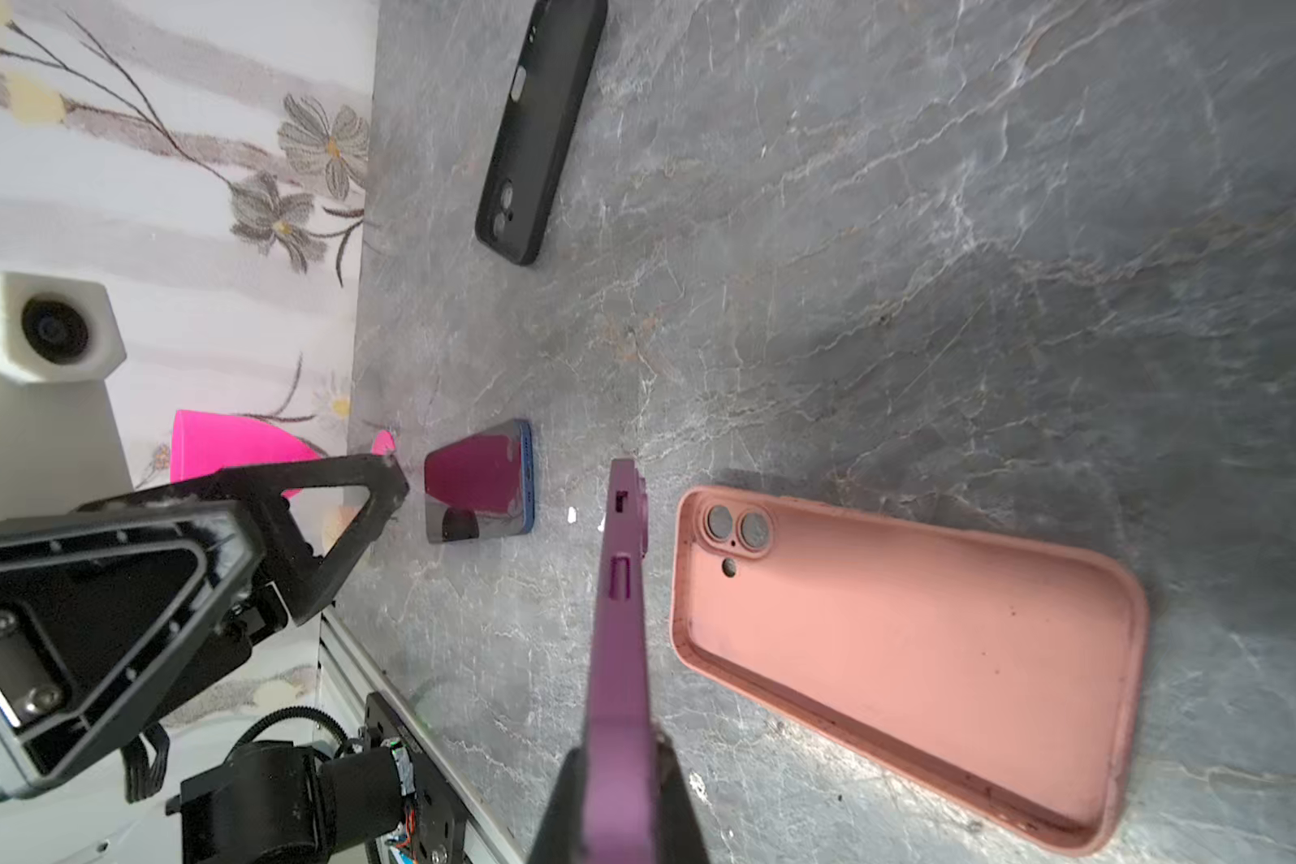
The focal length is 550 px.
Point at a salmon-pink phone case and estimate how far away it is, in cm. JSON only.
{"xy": [952, 647], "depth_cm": 16.9}
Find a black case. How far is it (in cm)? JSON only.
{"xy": [557, 55], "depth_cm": 34.4}
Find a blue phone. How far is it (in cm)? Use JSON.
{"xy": [481, 468], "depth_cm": 39.8}
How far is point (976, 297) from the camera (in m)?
0.168
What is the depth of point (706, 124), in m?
0.252
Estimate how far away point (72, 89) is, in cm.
51.6
